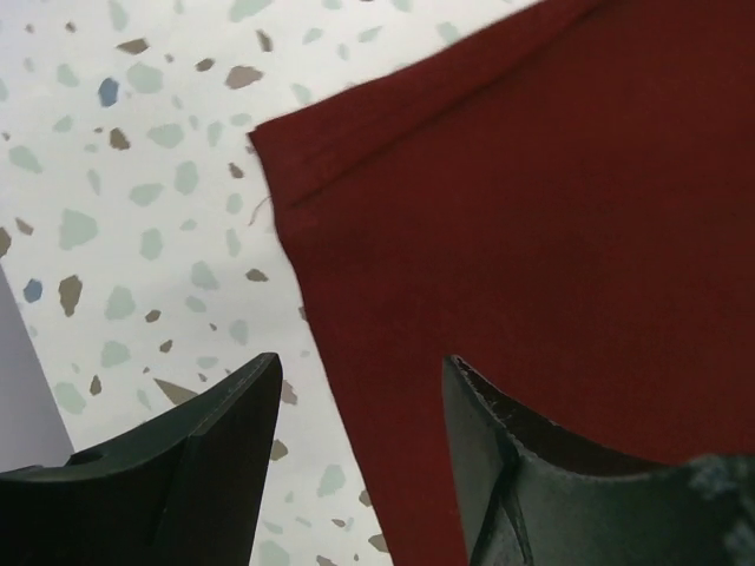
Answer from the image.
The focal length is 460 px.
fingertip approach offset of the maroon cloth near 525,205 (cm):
11.2
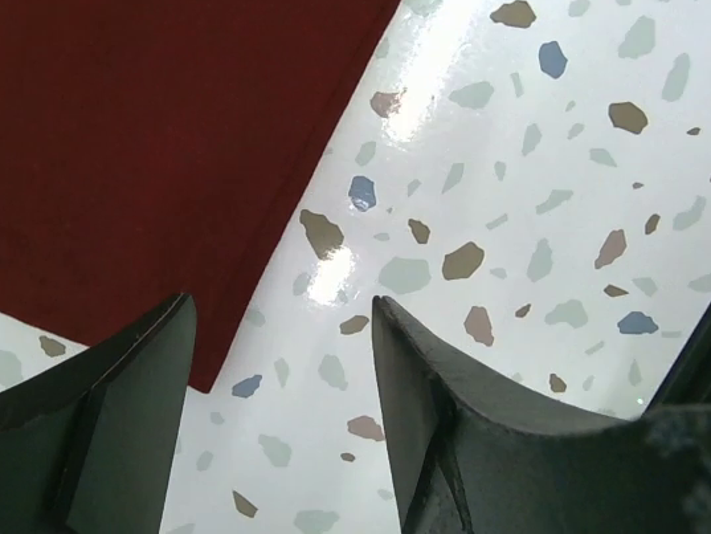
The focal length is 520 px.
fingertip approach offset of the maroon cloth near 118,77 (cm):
9.9
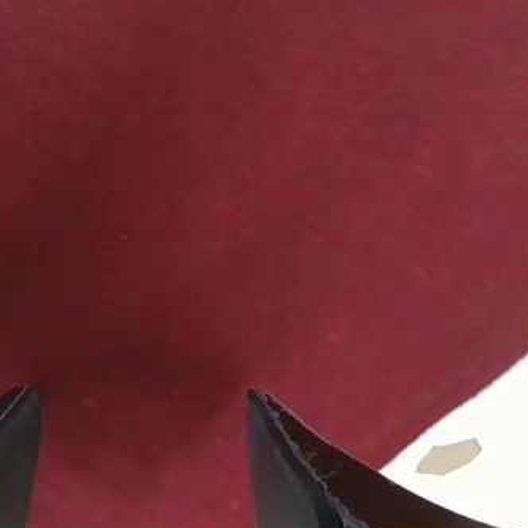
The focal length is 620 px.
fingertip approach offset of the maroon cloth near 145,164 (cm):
2.8
